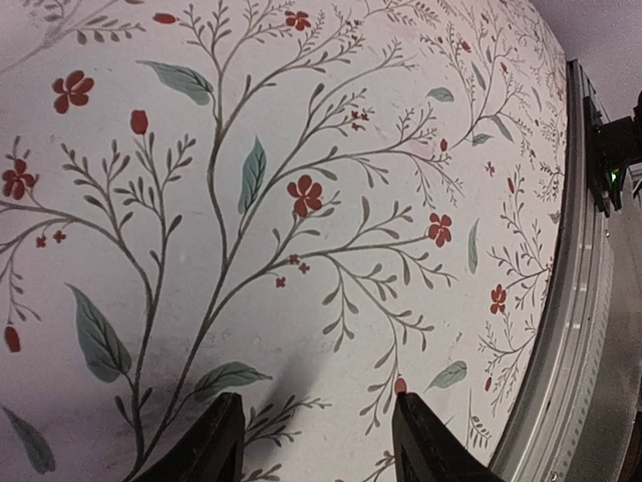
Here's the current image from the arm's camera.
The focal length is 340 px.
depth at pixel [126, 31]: 101 millimeters
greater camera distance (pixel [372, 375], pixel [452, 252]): pixel [452, 252]
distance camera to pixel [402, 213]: 150 millimeters
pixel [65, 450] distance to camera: 73 millimeters
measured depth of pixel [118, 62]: 99 millimeters
